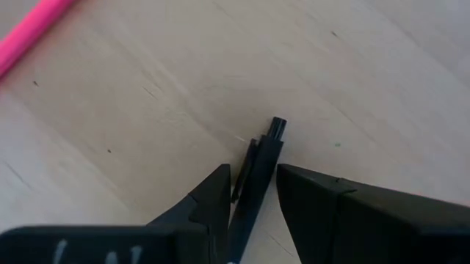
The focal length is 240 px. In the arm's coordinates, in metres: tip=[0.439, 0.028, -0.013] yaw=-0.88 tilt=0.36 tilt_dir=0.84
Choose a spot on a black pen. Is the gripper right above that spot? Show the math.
Black pen: at (258, 163)
Spot straight below the gripper: (256, 172)
Error right in the picture ≈ 0.000 m
Error up in the picture ≈ 0.005 m
Picture right, in the arm's axes = (cos(yaw), sin(yaw)) = (cos(-0.88), sin(-0.88)) = (0.637, -0.771)
Picture up, in the arm's axes = (-sin(yaw), cos(yaw)) = (0.771, 0.637)
Move = error right × picture right + error up × picture up = 0.000 × (0.637, -0.771) + 0.005 × (0.771, 0.637) = (0.004, 0.003) m
Target = tip + move = (0.439, 0.028) + (0.004, 0.003) = (0.443, 0.031) m
Length of the move = √(0.004² + 0.003²) = 0.005 m
Lined up (within 0.02 m)? 0.005 < 0.02, so yes
